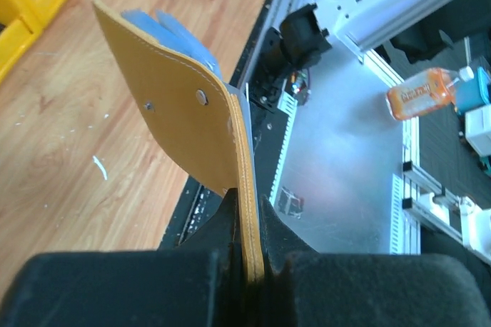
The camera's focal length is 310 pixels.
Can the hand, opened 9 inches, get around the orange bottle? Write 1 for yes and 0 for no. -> 1
